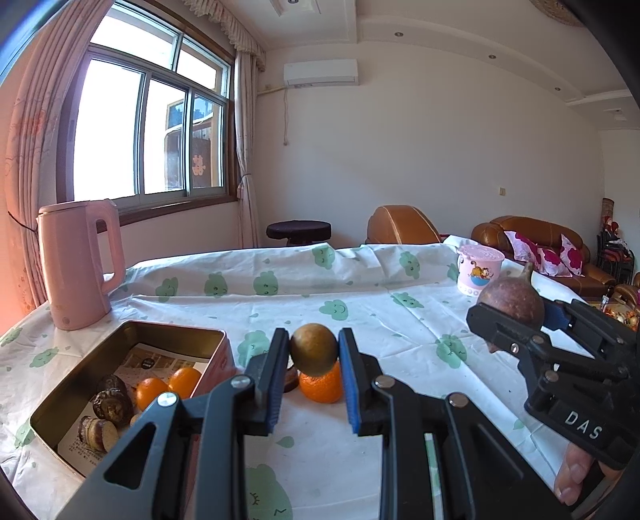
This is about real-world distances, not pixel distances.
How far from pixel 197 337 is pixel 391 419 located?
0.236m

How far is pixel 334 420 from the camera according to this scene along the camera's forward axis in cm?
18.3

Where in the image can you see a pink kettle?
(78,262)

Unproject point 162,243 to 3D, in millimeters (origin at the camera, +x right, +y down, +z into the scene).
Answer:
(-971, -196, 1353)

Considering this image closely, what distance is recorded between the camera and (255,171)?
97.31 inches

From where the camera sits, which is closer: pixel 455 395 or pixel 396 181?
pixel 455 395

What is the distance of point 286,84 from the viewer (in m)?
2.063

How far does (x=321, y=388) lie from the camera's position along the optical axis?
0.189m

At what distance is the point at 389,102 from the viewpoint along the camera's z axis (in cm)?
202.6

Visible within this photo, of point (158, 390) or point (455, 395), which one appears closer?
point (455, 395)

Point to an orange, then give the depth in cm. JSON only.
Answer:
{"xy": [321, 386], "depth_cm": 18.9}

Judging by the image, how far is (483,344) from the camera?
10.29 inches

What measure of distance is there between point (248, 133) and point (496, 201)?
2788mm

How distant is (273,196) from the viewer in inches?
100.15

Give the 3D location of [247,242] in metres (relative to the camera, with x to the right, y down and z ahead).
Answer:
(-0.663, -0.319, 2.394)

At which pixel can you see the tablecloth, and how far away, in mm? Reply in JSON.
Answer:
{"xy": [360, 303], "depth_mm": 393}

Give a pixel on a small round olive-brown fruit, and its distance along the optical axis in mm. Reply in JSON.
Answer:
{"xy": [313, 349], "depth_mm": 110}

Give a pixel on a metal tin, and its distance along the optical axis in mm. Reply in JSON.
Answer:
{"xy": [132, 334], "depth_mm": 242}

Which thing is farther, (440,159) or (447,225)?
(447,225)

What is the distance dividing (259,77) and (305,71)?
1.866 ft

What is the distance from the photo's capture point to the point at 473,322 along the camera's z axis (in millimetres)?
117

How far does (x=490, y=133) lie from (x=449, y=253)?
2689 millimetres

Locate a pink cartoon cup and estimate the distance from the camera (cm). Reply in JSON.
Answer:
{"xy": [479, 272], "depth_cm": 38.1}
